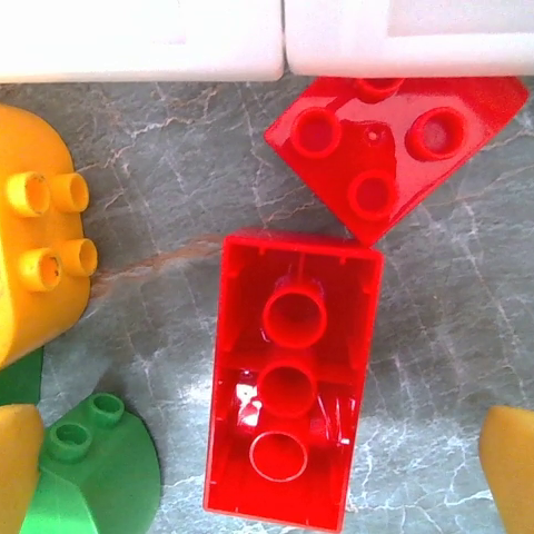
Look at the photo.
Aligning the claw with the upturned red brick located at <289, 391> in the gripper's frame takes one centimetre to the right and one centimetre up.
